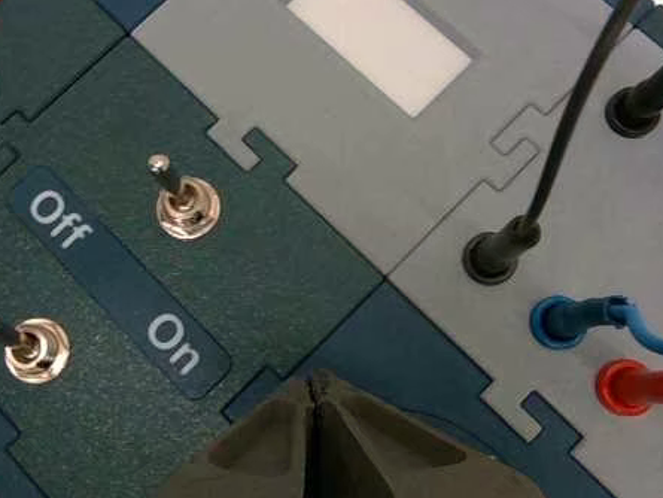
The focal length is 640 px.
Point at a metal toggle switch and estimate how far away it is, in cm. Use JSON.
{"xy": [36, 349], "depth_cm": 15.8}
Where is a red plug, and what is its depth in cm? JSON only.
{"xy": [659, 385], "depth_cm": 13.5}
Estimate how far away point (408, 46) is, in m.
0.174
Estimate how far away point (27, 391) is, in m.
0.161
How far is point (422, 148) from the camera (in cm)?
16.9
